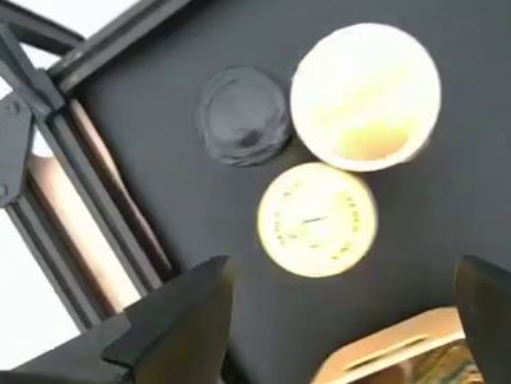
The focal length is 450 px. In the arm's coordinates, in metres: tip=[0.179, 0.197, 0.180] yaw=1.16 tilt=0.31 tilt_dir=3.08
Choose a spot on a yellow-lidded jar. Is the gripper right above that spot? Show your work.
Yellow-lidded jar: pixel (317, 212)
Going straight down, the gripper lands at: (347, 238)
Offset right in the picture ~ -0.012 m
Offset up in the picture ~ 0.010 m
Picture right, in the arm's axes = (cos(yaw), sin(yaw)) = (cos(1.16), sin(1.16)) = (0.399, 0.917)
Picture up, in the arm's axes = (-sin(yaw), cos(yaw)) = (-0.917, 0.399)
Move = offset right * picture right + offset up * picture up = -0.012 * (0.399, 0.917) + 0.010 * (-0.917, 0.399) = (-0.014, -0.007) m
New position = tip + move = (0.179, 0.197) + (-0.014, -0.007) = (0.165, 0.190) m
Length of the move = sqrt((-0.014)**2 + (-0.007)**2) = 0.016 m
Lined up (within 0.02 m)? 0.016 < 0.02, so yes
